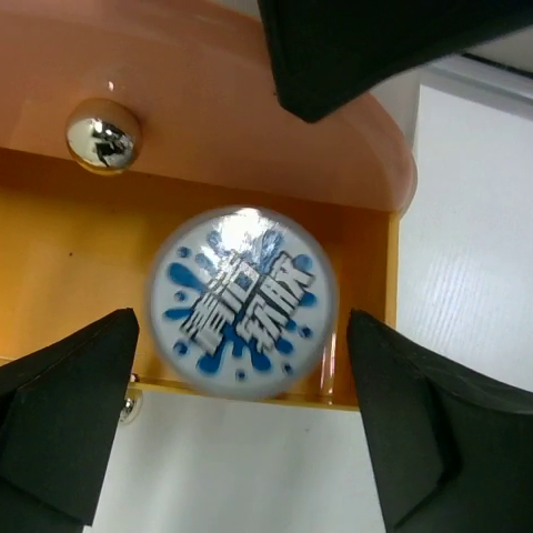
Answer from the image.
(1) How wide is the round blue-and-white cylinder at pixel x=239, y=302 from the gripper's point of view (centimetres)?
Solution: Around 7.4 centimetres across.
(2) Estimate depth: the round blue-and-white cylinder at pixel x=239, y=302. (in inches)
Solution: Roughly 6.6 inches from the viewpoint.
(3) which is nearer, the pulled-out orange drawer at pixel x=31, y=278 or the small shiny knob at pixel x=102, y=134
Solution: It looks like the small shiny knob is nearer.
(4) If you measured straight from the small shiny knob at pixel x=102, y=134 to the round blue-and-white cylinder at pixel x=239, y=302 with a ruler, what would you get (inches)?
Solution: It comes to 3.0 inches.
